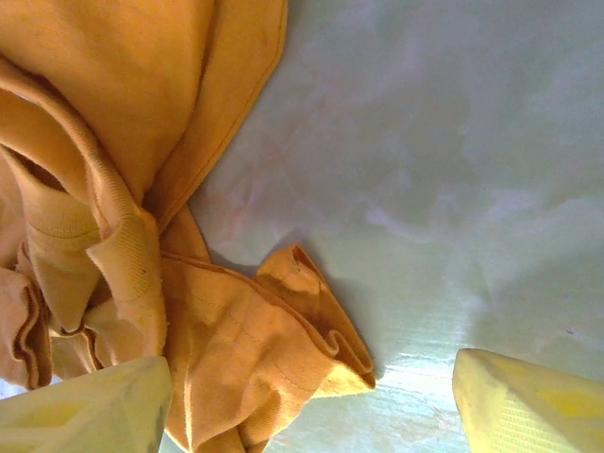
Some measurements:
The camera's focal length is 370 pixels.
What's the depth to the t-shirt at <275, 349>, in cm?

About 12 centimetres from the camera.

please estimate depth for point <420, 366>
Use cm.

That's 11 centimetres.

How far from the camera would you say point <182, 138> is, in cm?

Approximately 14 centimetres.

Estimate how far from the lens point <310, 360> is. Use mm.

Point <310, 360> sits about 115 millimetres away.

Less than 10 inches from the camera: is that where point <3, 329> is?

Yes

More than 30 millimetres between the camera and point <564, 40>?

Yes

